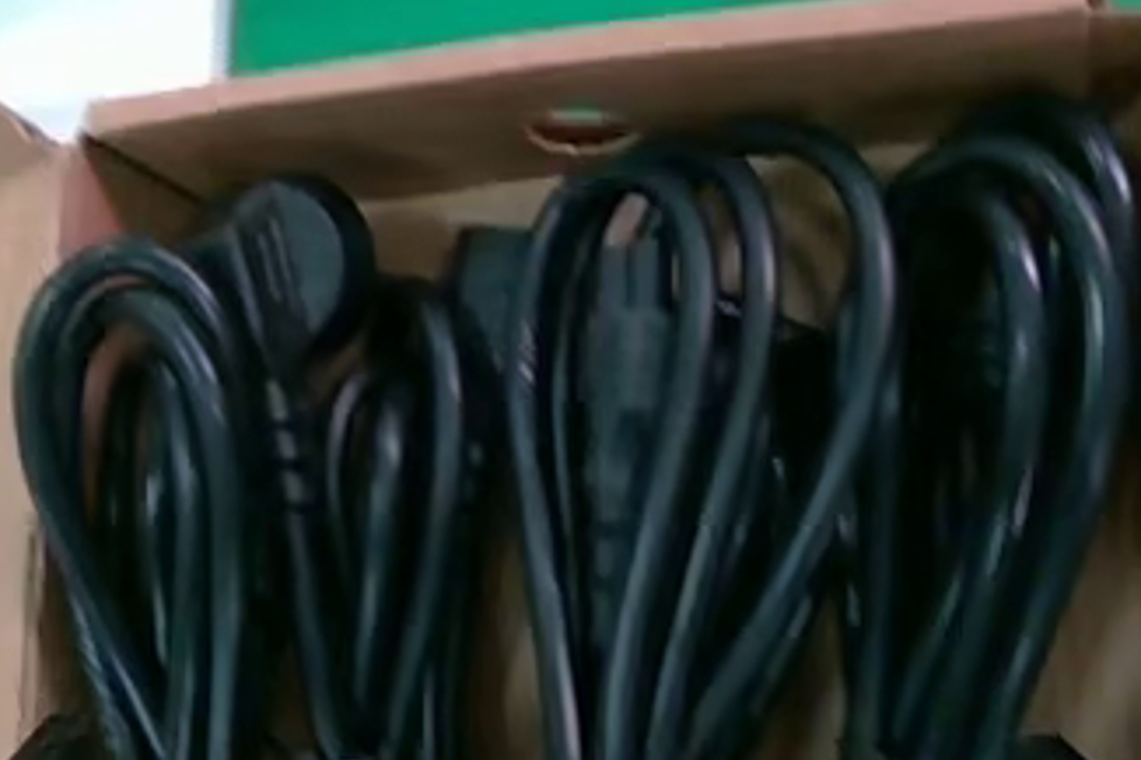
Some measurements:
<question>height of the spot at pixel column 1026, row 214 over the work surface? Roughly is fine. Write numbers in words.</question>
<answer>Forty millimetres.</answer>
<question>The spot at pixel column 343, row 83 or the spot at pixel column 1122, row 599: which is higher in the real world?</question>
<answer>The spot at pixel column 343, row 83.</answer>
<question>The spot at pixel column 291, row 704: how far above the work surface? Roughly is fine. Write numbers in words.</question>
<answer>Twenty-three millimetres.</answer>
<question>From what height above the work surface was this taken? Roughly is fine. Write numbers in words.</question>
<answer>Two hundred forty millimetres.</answer>
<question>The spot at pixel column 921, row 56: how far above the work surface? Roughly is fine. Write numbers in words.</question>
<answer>Forty-one millimetres.</answer>
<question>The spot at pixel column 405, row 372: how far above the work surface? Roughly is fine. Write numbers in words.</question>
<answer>Twenty-six millimetres.</answer>
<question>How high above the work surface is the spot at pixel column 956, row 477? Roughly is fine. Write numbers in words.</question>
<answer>Twenty-seven millimetres.</answer>
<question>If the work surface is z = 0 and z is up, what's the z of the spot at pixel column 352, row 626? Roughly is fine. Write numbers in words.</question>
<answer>Twenty-six millimetres.</answer>
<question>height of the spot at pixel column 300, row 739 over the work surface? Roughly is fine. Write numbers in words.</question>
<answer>Twenty-one millimetres.</answer>
